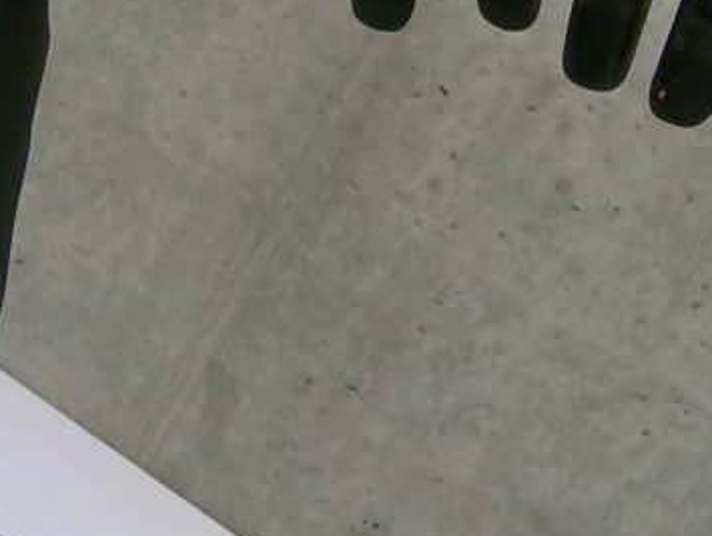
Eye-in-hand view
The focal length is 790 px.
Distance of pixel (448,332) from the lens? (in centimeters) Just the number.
65.7

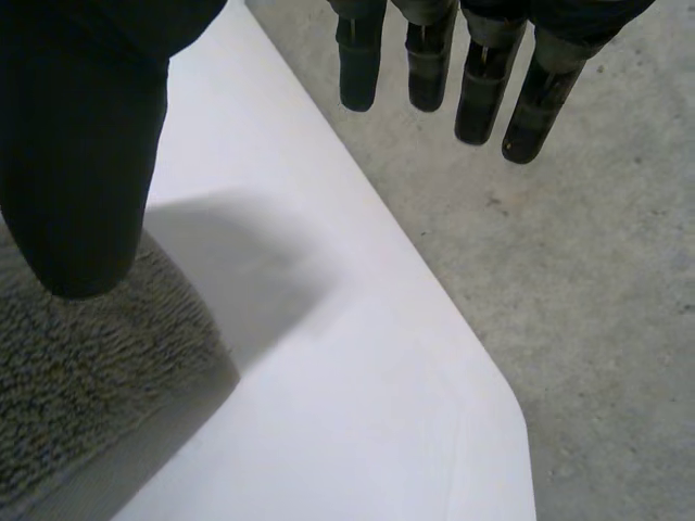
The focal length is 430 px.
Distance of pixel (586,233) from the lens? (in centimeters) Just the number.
46.7

